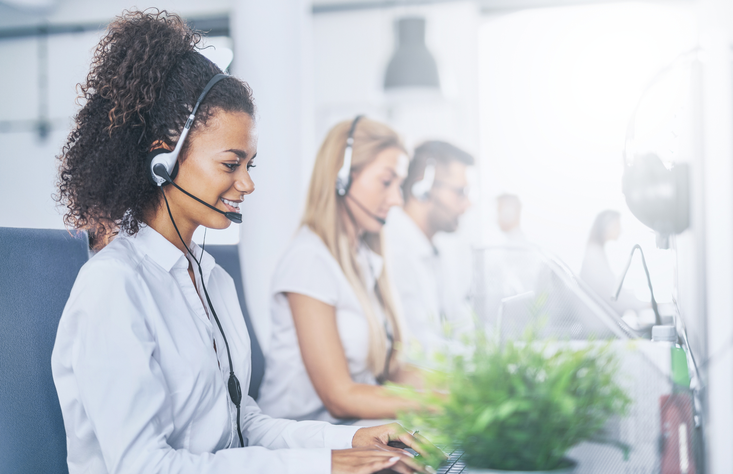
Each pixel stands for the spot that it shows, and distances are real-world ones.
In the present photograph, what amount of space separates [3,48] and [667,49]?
14.9 feet

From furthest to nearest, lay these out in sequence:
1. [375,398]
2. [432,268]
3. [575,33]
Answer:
[575,33] > [432,268] > [375,398]

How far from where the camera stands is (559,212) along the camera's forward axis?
149 inches

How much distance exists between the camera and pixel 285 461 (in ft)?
2.61

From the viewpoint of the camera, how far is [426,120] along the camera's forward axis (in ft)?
14.0

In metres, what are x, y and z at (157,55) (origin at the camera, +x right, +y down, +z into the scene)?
(-0.34, -0.29, 0.91)

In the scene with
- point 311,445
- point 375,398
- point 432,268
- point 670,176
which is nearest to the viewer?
point 670,176

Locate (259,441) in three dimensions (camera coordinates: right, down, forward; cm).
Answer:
(-19, 37, 103)

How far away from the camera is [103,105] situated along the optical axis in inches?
36.4

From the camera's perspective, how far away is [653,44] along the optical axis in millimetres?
3836

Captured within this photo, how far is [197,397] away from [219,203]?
1.04 feet

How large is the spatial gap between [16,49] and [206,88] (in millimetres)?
3739

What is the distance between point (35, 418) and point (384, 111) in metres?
3.73

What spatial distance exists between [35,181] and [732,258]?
378cm

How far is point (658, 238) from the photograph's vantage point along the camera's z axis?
2.34ft

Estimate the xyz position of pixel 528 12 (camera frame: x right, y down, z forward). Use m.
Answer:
(1.18, -1.64, 4.16)

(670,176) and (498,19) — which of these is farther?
(498,19)

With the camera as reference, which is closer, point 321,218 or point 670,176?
point 670,176

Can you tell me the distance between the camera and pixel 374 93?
13.7 ft

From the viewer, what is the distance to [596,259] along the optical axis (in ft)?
6.41

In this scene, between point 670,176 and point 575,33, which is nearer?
point 670,176

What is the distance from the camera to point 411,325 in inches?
85.9

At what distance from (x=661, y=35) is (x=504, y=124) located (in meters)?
1.16
